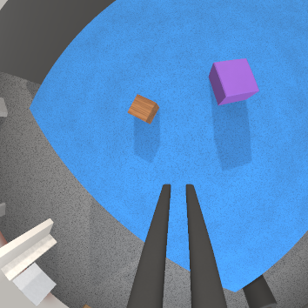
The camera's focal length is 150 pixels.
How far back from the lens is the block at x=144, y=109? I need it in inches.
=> About 7.6 inches from the camera.
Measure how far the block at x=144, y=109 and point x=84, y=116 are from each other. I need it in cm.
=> Approximately 12.3 centimeters.
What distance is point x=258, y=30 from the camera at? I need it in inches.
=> Looks like 6.6 inches.
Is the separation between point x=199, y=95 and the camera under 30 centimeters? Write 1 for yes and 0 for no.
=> 1
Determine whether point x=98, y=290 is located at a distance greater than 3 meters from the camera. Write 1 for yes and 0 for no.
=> 0
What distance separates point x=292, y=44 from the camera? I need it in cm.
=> 15.1 centimeters, roughly.
